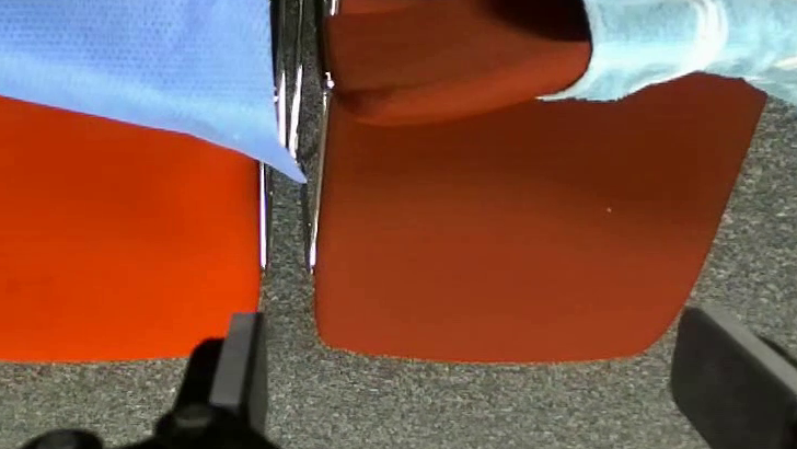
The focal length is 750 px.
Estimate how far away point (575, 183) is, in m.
0.784
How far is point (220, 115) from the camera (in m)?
0.382
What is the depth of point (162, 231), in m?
0.795
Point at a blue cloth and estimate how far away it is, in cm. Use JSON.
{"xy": [30, 4], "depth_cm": 35.8}
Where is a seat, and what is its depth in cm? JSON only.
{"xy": [521, 213], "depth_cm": 80.0}
